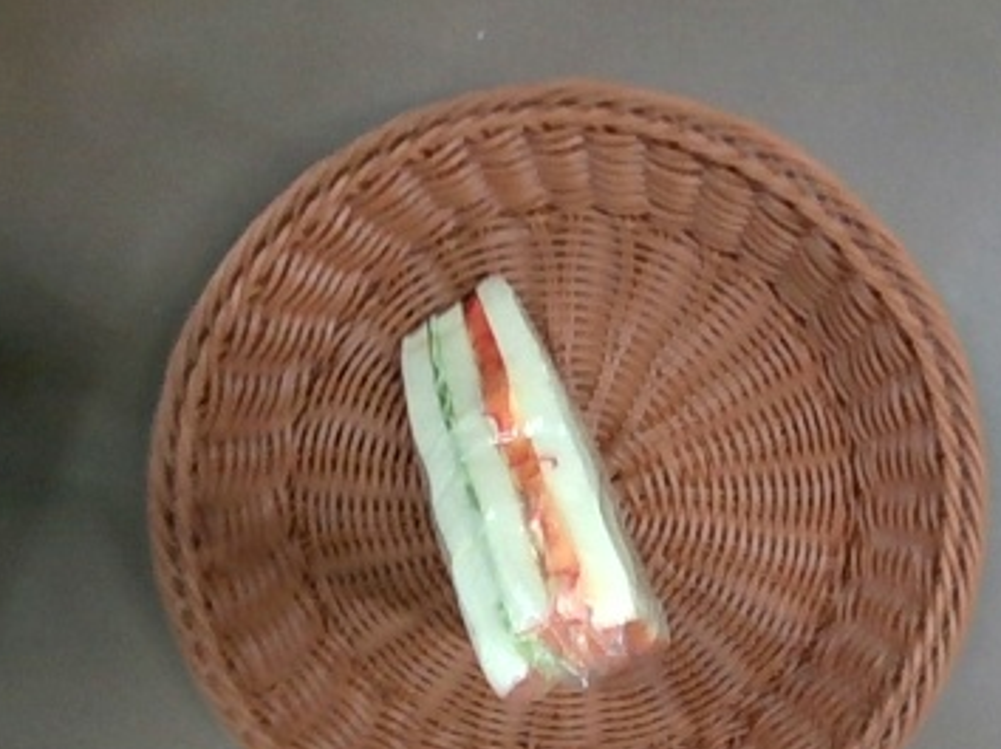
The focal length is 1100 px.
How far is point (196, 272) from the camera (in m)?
0.42
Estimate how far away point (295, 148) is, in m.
0.42
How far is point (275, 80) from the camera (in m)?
0.41
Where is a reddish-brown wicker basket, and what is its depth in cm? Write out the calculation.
Location: (762, 363)
Edges: (159, 412), (976, 575)
Apparent span = sqrt((976 - 159)^2 + (575 - 412)^2) = 833 px
Actual span: about 29.2 cm
Depth = focal length * actual span / apparent span = 1100 * 29.2 / 833 = 38.6 cm
